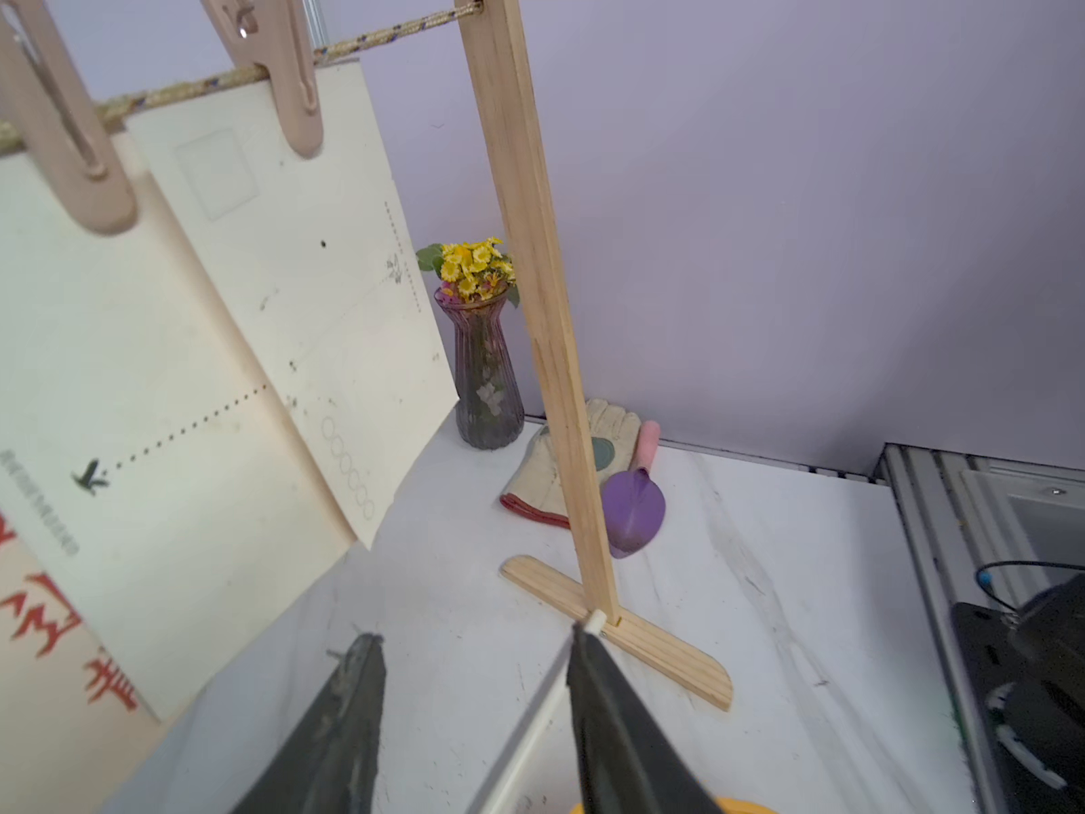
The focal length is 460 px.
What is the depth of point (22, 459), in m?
0.101
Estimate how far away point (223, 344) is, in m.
0.132
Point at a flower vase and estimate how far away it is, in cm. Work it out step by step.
Location: (490, 411)
Opposite edges: (472, 303), (493, 448)
Size in the image = sqrt((493 - 472)^2 + (448 - 303)^2) = 147 px
True size ≈ 20.3 cm
Distance = focal length * true size / size in the image = 460 * 20.3 / 147 = 63.5 cm
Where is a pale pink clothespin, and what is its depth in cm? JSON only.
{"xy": [7, 57], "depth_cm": 8.5}
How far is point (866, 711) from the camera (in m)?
0.352
